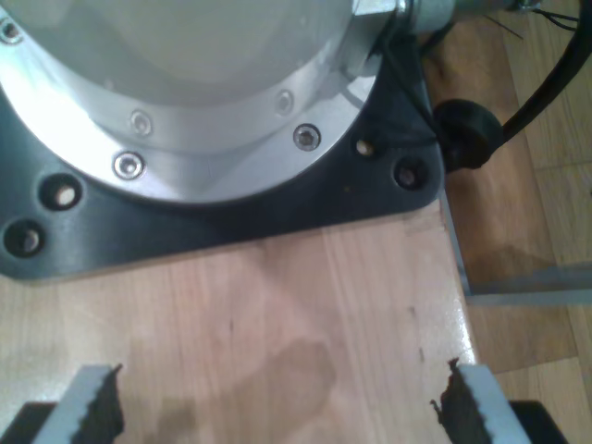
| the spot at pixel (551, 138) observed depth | 42.5 in. |
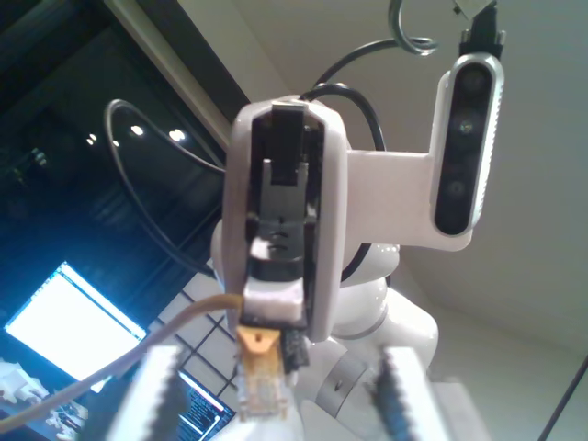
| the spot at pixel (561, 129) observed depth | 73.8 in. |
